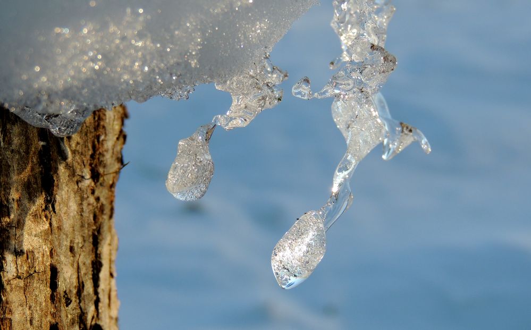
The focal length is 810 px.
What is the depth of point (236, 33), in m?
0.182
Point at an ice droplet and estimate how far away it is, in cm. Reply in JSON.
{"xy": [192, 166], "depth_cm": 20.6}
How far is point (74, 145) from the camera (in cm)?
21.9
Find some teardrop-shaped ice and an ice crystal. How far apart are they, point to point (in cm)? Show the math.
Teardrop-shaped ice: at (299, 251), depth ≈ 21.0 cm
Ice crystal: at (237, 115), depth ≈ 20.9 cm
Gap in the image plane ≈ 3.9 cm
Depth gap = 21.0 - 20.9 = 0.1 cm
Straight-line distance = √(gap in the image plane² + depth gap²) = √(3.9² + 0.1²) = 3.9 cm
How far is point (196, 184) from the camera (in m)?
0.207
